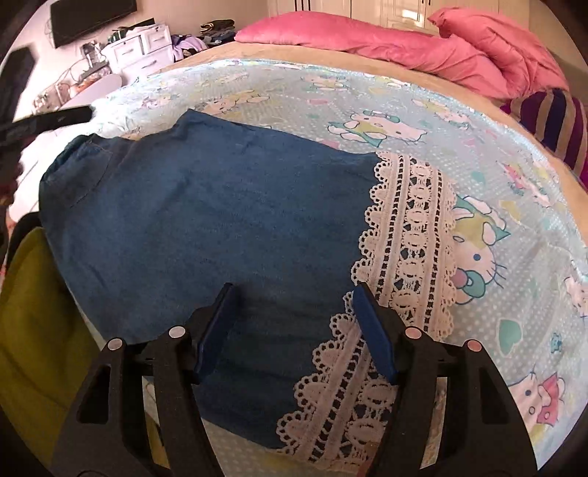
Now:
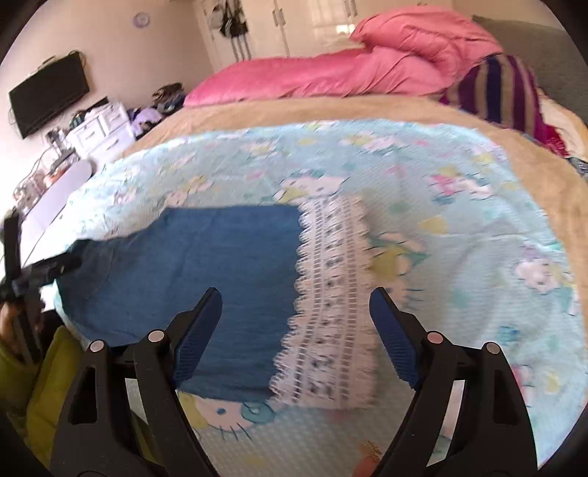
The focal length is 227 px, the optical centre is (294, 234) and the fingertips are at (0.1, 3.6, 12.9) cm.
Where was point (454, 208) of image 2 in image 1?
[523, 201]
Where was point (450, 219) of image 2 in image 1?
[521, 210]
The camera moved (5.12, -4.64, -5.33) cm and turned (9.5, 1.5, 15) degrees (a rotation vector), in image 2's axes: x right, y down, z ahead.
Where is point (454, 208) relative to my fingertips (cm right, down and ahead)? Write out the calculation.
In image 1: (523, 201)
Lens distortion: too large to triangulate
Depth by eye ≈ 22.7 cm
Right of the camera ≈ 19.6 cm
Down from the camera ≈ -3.3 cm
From the fingertips = (right, down, depth) - fingertips = (19.6, -3.3, 22.7) - (0.1, 3.6, 12.9) = (19.5, -6.9, 9.8) cm
Between the fingers? no
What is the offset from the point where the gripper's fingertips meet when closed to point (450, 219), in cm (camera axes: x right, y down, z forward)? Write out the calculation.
In image 1: (521, 210)
Lens distortion: too large to triangulate
Depth by eye ≈ 21.8 cm
Right of the camera ≈ 18.2 cm
Down from the camera ≈ -1.8 cm
From the fingertips = (right, down, depth) - fingertips = (18.2, -1.8, 21.8) - (0.1, 3.6, 12.9) = (18.1, -5.4, 8.9) cm
Between the fingers? no
